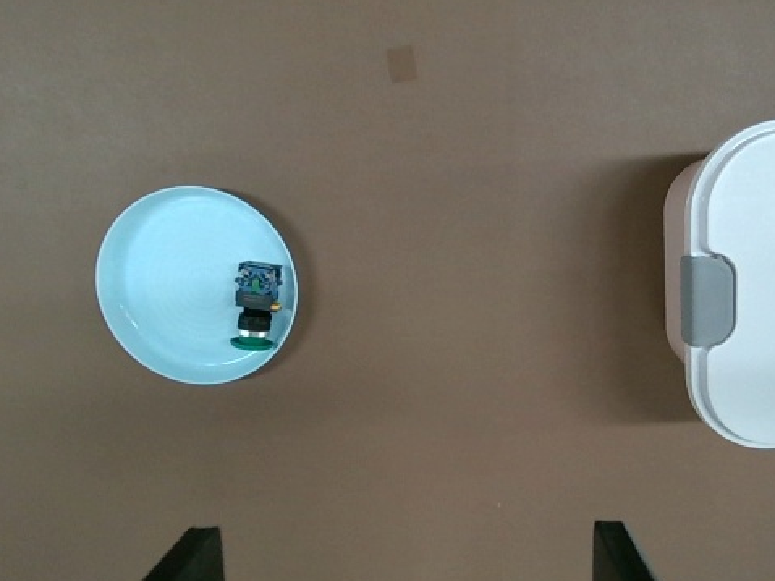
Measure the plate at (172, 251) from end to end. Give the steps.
Real size ≈ 18.6 cm
Opposite edges: (124, 212), (270, 358)
Size in the image = sqrt((270 - 124)^2 + (358 - 212)^2) = 206 px
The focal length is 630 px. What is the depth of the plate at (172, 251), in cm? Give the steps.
Distance = focal length * real size / size in the image = 630 * 18.6 / 206 = 56.9 cm
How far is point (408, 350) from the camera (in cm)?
60.2
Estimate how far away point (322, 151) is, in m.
0.565
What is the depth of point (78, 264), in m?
0.585
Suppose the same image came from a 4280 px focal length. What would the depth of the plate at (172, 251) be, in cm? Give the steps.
Distance = focal length * real size / size in the image = 4280 * 18.6 / 206 = 386.4 cm
